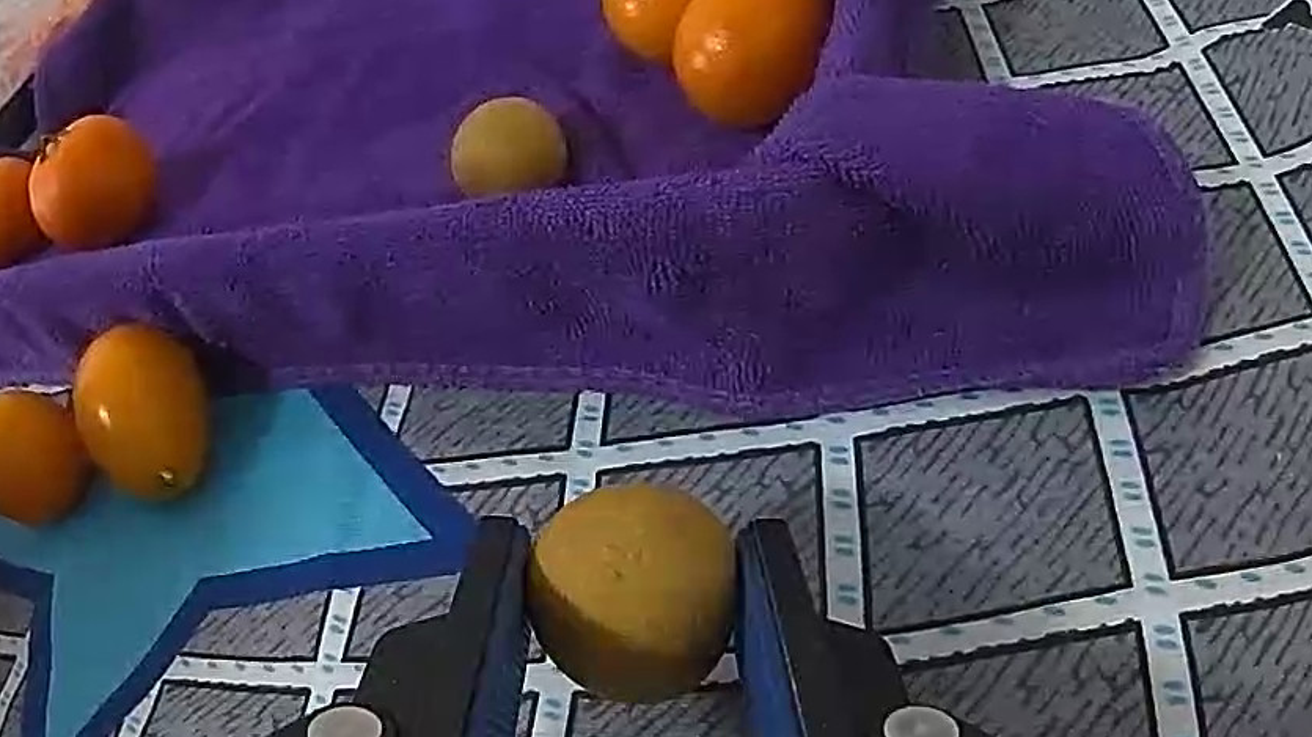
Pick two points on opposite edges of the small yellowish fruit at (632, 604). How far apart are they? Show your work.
Real size ≈ 2.7 cm
Edge pixels: (632, 483), (632, 703)
Apparent size = 703 - 483 = 220 px
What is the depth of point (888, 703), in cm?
8.3
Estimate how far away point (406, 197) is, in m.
0.228
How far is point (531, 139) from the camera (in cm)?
19.9
